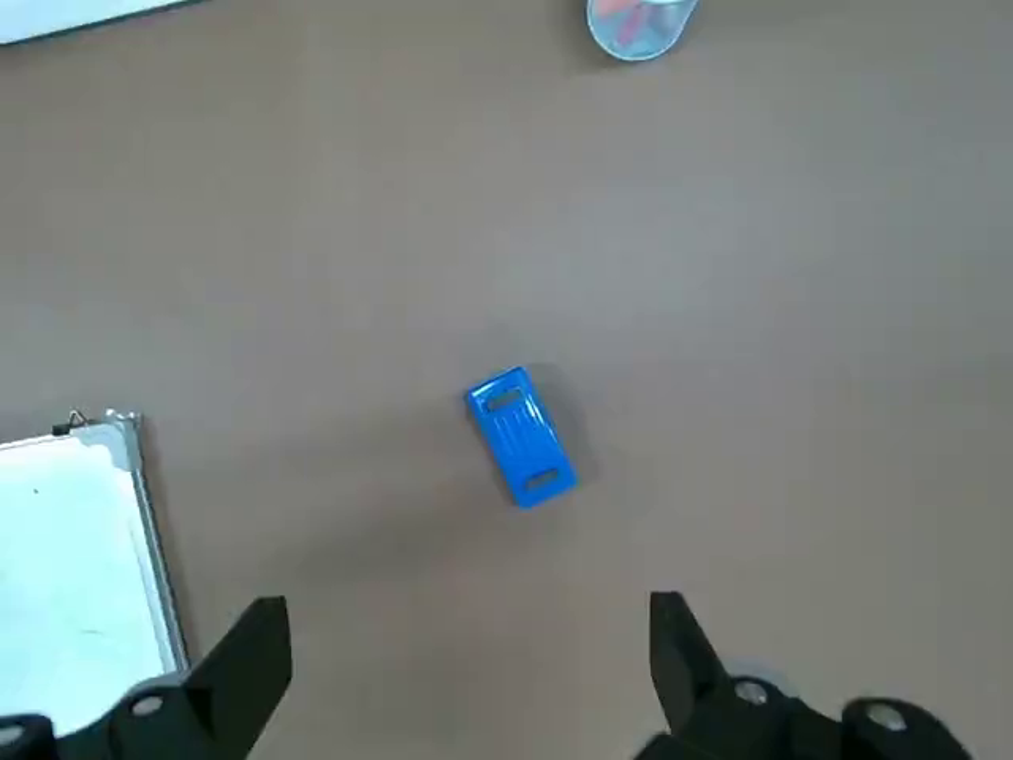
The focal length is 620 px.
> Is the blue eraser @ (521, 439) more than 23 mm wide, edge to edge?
yes
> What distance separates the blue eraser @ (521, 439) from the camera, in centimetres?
about 49.1 cm
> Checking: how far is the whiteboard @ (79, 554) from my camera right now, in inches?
about 21.2 in
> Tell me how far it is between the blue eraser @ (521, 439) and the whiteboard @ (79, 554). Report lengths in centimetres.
about 40.6 cm
